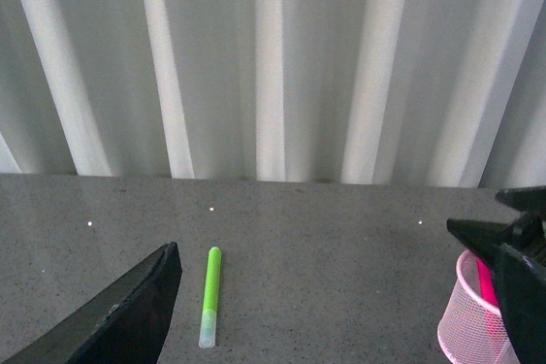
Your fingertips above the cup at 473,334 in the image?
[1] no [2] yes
2

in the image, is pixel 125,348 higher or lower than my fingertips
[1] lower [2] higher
1

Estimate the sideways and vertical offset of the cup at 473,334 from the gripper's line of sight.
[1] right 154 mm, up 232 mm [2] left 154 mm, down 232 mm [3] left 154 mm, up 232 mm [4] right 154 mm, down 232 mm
4

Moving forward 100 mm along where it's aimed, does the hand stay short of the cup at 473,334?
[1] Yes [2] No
1

